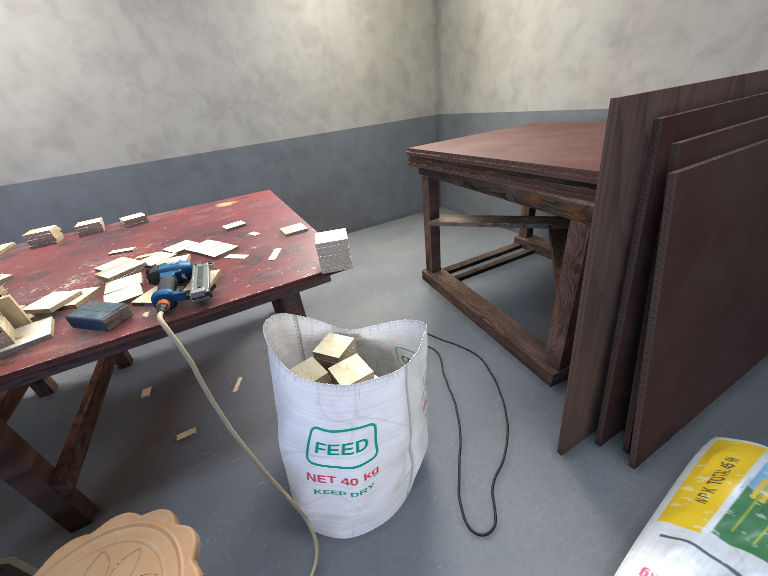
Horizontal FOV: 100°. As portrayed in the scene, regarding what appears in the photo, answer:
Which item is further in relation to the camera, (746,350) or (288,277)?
(746,350)

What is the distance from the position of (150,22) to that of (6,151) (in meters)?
1.142

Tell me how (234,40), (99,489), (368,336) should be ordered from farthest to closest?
(234,40), (99,489), (368,336)

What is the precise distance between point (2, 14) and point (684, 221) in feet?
10.313

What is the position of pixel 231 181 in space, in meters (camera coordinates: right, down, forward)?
(-1.181, -0.825, 2.506)

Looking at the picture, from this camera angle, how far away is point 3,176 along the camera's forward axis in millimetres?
1938

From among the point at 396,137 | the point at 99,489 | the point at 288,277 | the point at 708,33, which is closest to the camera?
the point at 288,277

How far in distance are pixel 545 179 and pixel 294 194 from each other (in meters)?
2.150

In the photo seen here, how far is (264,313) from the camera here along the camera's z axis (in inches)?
81.43

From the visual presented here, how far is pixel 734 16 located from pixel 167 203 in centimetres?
323.4

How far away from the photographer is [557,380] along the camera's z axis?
1326 millimetres

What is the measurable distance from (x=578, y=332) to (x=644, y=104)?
533 millimetres

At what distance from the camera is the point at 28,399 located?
1.624m

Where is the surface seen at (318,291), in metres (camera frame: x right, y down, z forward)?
(-0.452, 0.024, 2.234)

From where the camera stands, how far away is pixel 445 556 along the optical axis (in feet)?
2.915

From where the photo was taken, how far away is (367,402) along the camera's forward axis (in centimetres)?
75.6

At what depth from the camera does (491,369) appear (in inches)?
57.06

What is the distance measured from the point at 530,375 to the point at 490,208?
1.873 meters

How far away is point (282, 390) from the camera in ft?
2.644

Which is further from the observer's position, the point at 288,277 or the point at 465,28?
the point at 465,28

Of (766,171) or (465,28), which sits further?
(465,28)

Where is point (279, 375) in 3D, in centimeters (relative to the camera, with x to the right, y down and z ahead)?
(-25.6, 21.4, 79.2)

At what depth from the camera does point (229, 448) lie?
1.254m
